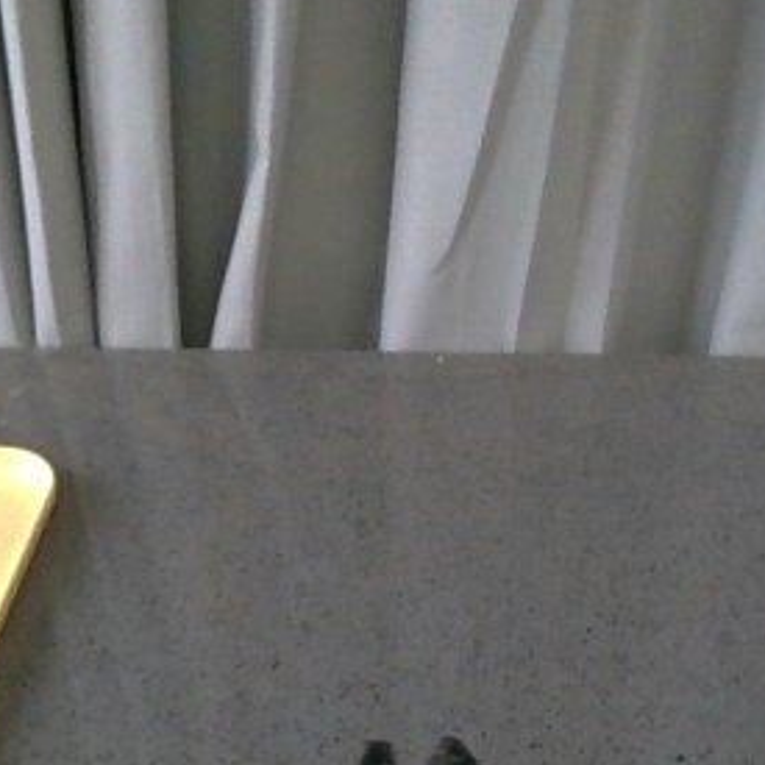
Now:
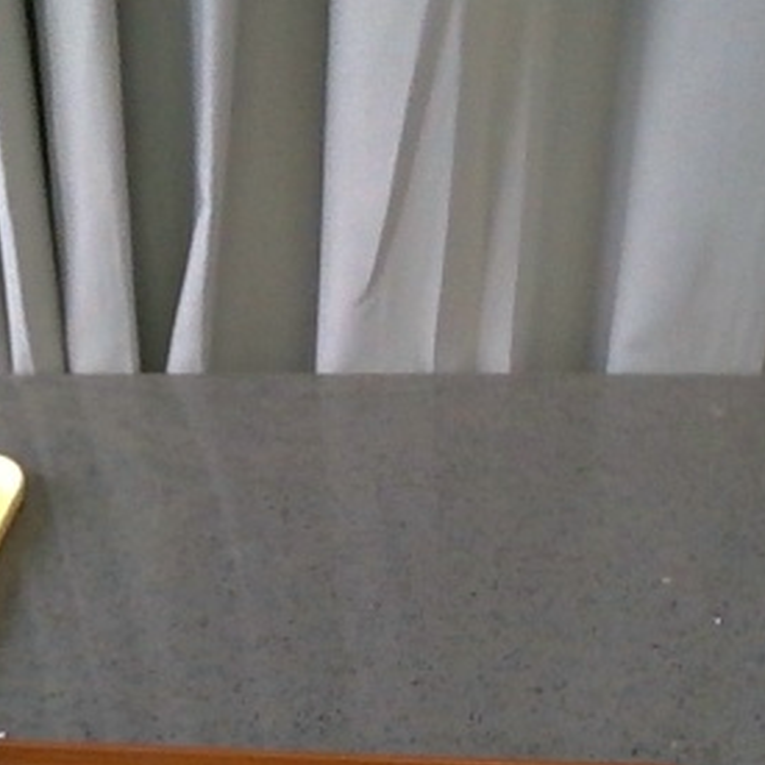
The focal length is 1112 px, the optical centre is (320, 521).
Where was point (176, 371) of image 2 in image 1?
[222, 346]
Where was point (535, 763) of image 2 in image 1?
out of view
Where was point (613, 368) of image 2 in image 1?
[719, 350]
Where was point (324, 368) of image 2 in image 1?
[390, 345]
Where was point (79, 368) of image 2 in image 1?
[111, 341]
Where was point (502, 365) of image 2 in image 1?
[593, 345]
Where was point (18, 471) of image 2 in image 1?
[48, 469]
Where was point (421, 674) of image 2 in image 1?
[539, 735]
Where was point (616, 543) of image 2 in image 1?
[749, 567]
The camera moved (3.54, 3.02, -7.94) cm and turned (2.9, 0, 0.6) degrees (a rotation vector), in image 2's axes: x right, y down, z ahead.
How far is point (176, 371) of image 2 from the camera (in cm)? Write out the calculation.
Match in image 1: (222, 346)
Lens distortion: small
With the camera's turn undone = (222, 346) rotated by (-2.9, 0, -0.6) degrees = (221, 404)
Shift in x = 221 - 176 = 45 px
Pixels from centre = 221 - 320 = -99 px
Depth = (focal length * move right - pixels from centre * move ahead) / shift = (1112 * 3.54 - (-99) * (-7.94)) / 45 = (3936.48 - 786.06) / 45 = 3150.42 / 45 = 70.0 cm
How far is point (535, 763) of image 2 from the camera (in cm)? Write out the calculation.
Match in image 1: out of view, so can't triangulate
Estimated depth ≈ 41.4 cm
